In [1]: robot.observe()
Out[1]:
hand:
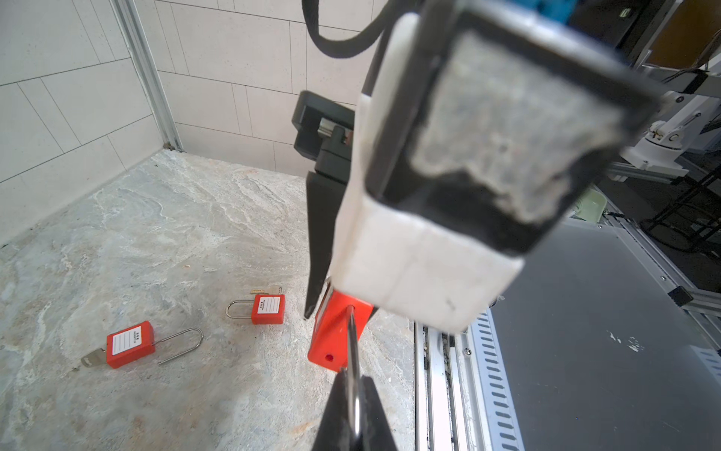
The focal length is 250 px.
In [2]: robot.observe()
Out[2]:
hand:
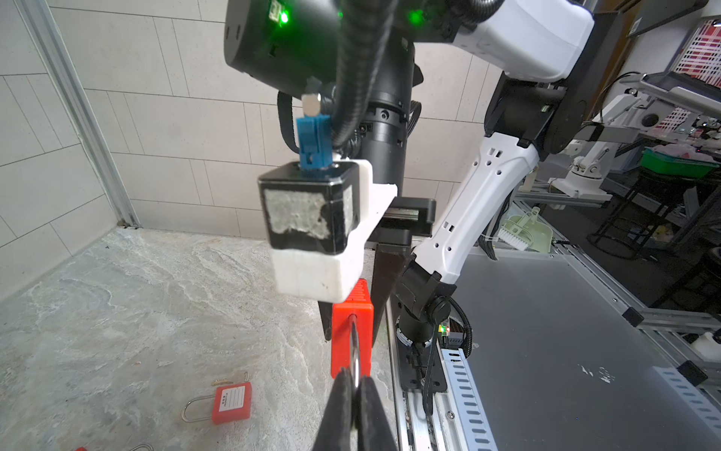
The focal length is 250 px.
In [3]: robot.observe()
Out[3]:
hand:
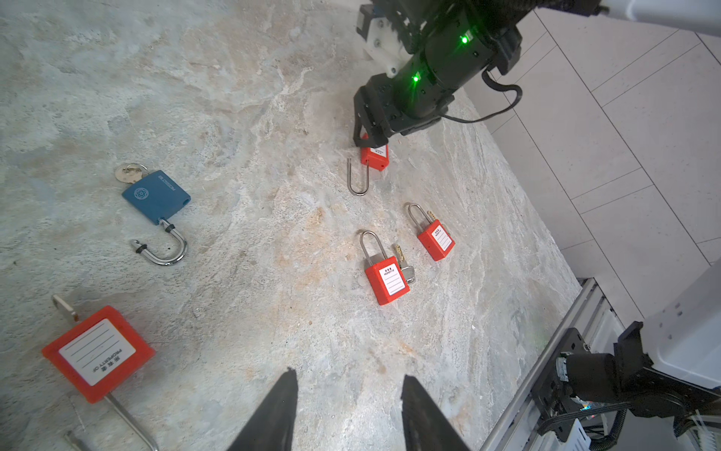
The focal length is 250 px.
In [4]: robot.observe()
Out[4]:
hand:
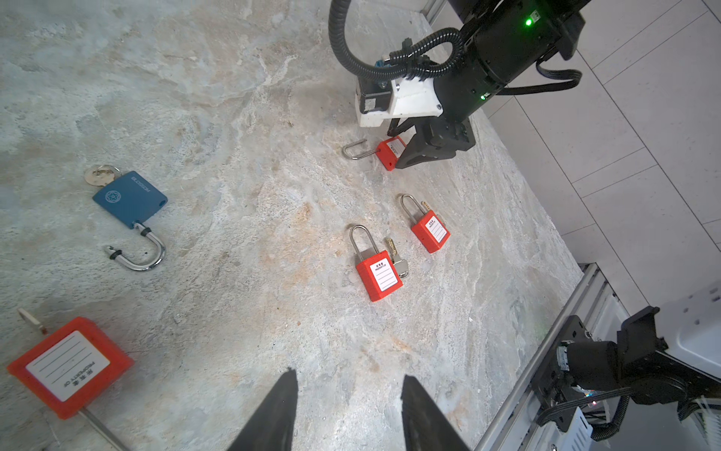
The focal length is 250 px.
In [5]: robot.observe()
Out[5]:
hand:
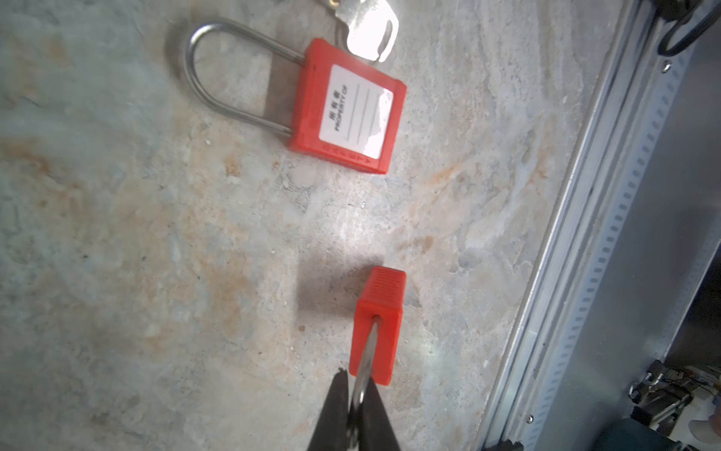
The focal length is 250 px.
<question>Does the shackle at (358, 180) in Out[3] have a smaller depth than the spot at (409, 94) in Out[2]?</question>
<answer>no</answer>
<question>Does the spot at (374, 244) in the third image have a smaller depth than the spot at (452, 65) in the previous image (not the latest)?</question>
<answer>no</answer>
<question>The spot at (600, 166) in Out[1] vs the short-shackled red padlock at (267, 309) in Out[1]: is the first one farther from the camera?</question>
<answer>no</answer>
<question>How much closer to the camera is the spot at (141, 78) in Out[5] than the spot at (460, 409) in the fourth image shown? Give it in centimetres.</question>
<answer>20.9 cm</answer>
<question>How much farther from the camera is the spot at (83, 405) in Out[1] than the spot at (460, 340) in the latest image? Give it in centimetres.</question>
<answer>8.2 cm</answer>
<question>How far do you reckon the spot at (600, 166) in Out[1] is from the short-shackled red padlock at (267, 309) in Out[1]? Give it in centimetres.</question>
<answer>39.6 cm</answer>
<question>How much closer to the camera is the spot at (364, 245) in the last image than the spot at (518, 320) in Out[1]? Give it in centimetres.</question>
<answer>28.2 cm</answer>
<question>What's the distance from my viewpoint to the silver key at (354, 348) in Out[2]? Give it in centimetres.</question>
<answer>10.3 cm</answer>
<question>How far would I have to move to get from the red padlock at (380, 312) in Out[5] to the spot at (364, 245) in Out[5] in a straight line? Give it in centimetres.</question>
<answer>4.7 cm</answer>
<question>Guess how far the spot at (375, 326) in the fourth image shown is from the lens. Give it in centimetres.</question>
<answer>29.0 cm</answer>
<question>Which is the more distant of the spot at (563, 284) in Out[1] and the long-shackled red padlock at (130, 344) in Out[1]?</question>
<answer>the spot at (563, 284) in Out[1]</answer>
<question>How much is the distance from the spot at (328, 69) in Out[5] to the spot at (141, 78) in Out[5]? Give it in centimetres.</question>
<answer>6.8 cm</answer>
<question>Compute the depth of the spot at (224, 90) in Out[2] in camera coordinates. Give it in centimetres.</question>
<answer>56.6 cm</answer>
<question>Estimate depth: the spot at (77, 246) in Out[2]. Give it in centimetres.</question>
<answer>61.4 cm</answer>
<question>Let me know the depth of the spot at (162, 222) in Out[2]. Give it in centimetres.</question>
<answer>74.7 cm</answer>
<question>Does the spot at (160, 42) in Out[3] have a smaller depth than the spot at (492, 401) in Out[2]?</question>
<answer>yes</answer>
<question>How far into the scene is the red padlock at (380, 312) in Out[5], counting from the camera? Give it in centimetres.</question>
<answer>11.1 cm</answer>
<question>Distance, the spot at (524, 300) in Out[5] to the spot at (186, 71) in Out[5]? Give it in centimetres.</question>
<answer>29.7 cm</answer>
